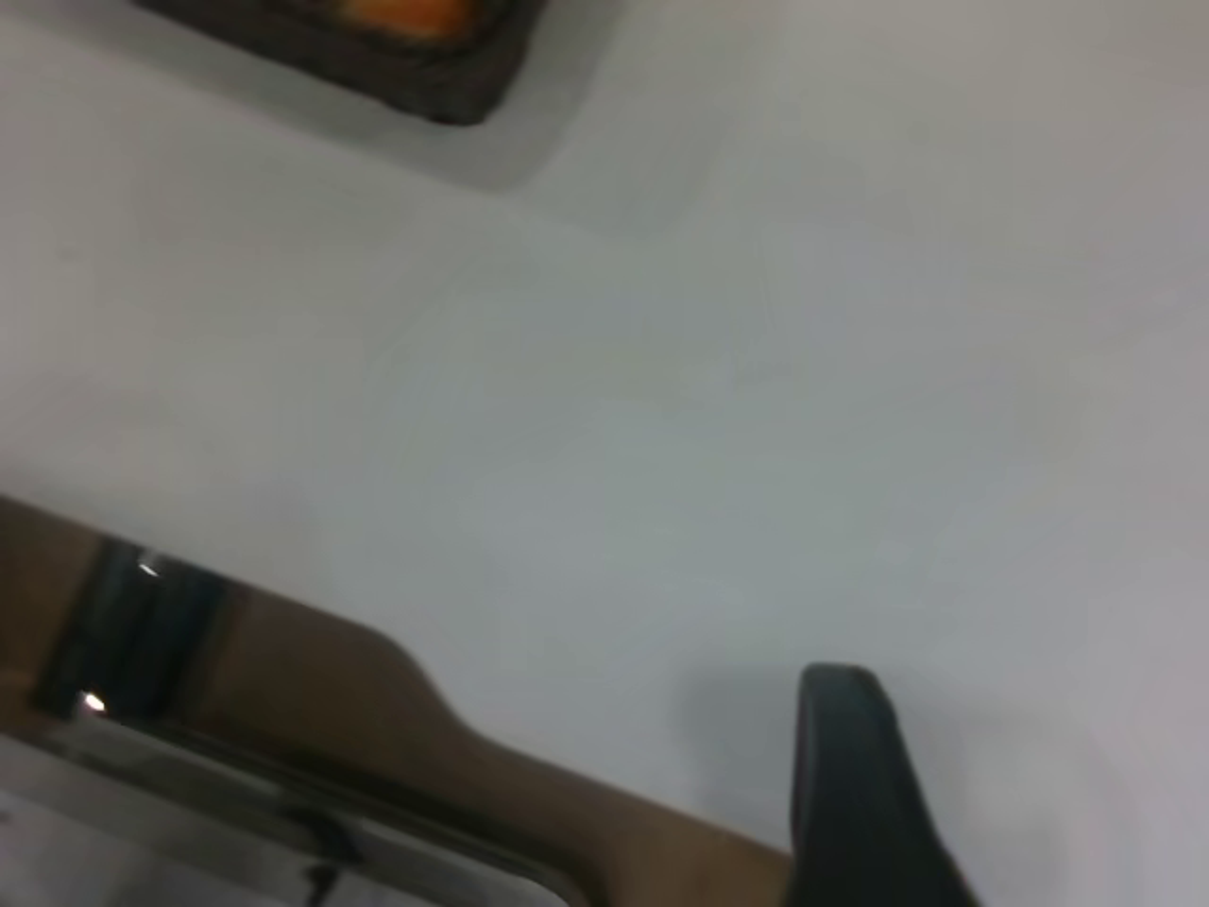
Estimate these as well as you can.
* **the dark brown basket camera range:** 17 inches
